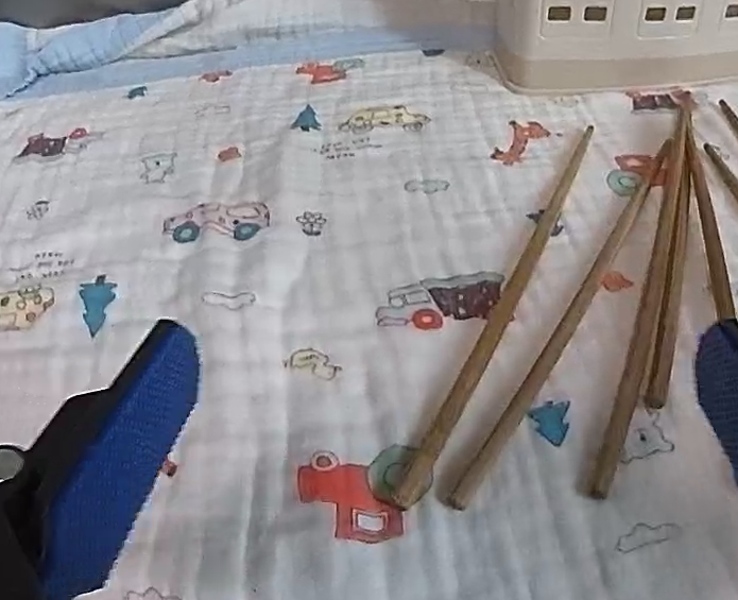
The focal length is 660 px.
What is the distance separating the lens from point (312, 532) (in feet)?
0.657

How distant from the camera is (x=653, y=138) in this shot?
332mm

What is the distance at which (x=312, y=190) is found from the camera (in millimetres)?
315

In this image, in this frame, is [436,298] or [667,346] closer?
[667,346]

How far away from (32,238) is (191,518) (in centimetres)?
17.6

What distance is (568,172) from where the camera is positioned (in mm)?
312

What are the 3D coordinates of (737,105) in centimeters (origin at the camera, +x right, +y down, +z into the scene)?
(23.2, -11.4, 35.2)

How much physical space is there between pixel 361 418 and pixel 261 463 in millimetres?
38

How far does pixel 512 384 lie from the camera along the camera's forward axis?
0.236m

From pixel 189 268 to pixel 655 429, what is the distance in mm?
200

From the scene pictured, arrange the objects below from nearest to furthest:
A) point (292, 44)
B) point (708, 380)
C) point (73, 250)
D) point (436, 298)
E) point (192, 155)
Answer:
1. point (708, 380)
2. point (436, 298)
3. point (73, 250)
4. point (192, 155)
5. point (292, 44)

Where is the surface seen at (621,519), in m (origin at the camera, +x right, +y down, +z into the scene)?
(0.078, 0.075, 0.194)

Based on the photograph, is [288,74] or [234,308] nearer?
[234,308]

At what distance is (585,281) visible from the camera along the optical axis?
0.857 ft

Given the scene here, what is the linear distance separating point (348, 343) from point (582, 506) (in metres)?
0.106

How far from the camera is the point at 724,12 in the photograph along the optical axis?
13.23 inches

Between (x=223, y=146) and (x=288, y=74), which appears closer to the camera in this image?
(x=223, y=146)

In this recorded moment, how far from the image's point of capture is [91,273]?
280 mm

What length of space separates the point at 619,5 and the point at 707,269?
0.559 ft

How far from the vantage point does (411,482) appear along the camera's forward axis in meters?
0.207

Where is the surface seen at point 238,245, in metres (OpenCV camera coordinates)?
(-0.059, -0.023, 0.292)

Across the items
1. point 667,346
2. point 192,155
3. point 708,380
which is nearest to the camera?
point 708,380

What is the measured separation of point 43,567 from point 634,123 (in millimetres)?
362
